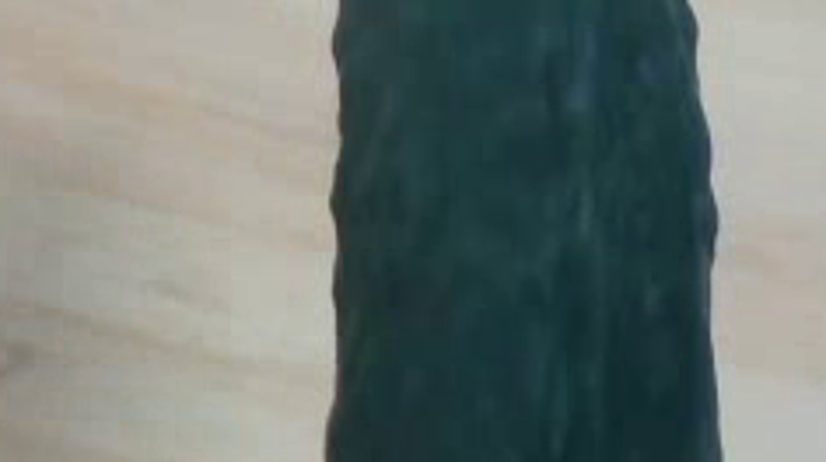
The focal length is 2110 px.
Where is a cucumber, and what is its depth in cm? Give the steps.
Location: (519, 453)
Edges: (336, 397), (714, 402)
Apparent size = √((714 - 336)² + (402 - 397)²) = 378 px
True size ≈ 3.3 cm
Depth = focal length · true size / apparent size = 2110 · 3.3 / 378 = 18.4 cm
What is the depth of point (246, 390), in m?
0.38
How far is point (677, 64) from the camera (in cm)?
19.2
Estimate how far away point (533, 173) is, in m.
0.18
